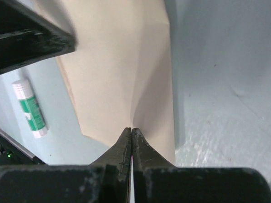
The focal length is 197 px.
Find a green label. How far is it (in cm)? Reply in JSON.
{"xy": [31, 108], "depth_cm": 25.7}
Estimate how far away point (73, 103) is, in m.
0.22
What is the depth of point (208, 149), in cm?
14.5
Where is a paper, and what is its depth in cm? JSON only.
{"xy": [124, 100], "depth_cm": 17.2}
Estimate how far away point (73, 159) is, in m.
0.28
